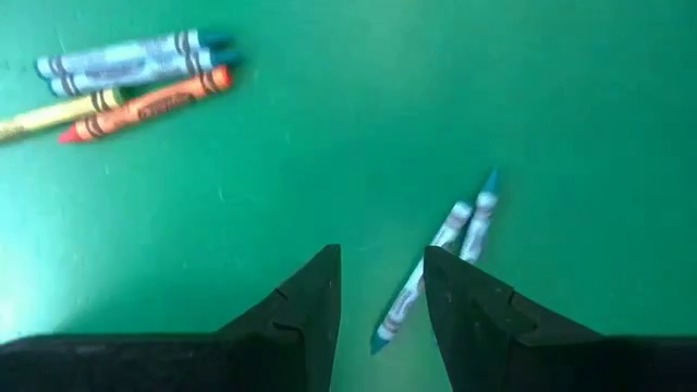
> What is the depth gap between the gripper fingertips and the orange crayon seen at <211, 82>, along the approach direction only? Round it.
roughly 0.07m
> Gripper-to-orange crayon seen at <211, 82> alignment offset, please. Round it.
0.07m to the left, then 0.05m up
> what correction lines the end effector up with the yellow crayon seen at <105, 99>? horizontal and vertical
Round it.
0.12m to the left, then 0.04m up
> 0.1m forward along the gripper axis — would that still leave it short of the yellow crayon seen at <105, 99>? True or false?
false
